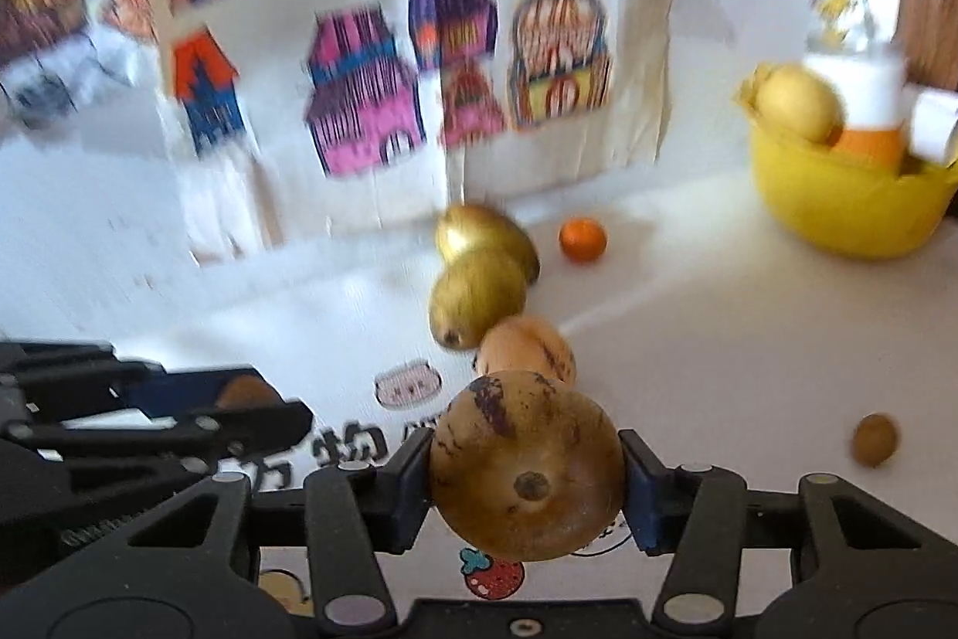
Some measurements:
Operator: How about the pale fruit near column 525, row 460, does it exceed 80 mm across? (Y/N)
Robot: N
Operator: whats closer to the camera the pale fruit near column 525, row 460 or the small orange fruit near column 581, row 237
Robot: the pale fruit
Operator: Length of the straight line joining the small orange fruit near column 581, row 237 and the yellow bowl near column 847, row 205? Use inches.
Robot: about 7.5 in
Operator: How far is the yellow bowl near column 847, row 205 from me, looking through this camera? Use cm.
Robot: about 35.0 cm
